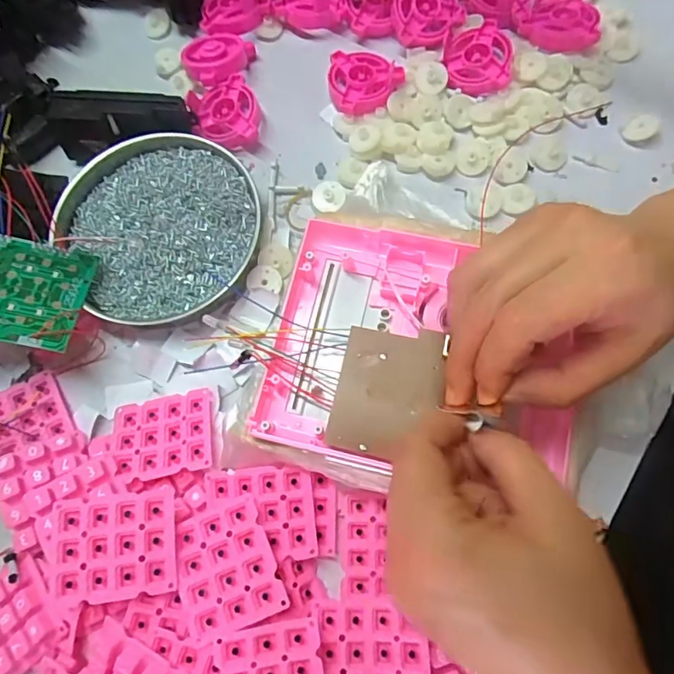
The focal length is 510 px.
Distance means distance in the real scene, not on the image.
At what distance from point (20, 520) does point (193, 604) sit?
0.107 m

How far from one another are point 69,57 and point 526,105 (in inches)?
14.03

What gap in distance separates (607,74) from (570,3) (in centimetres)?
6.7

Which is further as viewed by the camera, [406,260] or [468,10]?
[468,10]

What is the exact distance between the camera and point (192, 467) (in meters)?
0.286

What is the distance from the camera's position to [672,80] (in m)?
0.362

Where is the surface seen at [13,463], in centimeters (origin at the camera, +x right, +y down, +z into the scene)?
(-18.4, 7.2, 28.8)

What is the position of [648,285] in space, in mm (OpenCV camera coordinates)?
(115, -19, 187)

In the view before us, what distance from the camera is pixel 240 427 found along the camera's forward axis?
0.928ft

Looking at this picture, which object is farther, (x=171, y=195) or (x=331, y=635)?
(x=171, y=195)

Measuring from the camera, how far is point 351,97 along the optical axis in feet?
1.178

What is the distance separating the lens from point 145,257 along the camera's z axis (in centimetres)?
34.3

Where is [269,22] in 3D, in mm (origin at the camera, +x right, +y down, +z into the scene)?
(-53, -244, 394)

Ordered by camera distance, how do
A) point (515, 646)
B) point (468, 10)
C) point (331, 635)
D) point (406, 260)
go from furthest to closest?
point (468, 10) → point (406, 260) → point (331, 635) → point (515, 646)

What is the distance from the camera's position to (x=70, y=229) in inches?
13.51

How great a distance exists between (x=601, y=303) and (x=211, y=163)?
0.868 feet

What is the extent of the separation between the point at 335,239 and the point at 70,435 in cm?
19.8

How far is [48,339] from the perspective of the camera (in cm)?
29.5

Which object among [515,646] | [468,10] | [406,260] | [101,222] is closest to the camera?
[515,646]

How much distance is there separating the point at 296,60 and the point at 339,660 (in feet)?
1.334

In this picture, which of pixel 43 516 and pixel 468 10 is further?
pixel 468 10

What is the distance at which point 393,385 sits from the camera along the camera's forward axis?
10.91 inches

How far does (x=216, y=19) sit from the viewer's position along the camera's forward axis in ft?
1.273
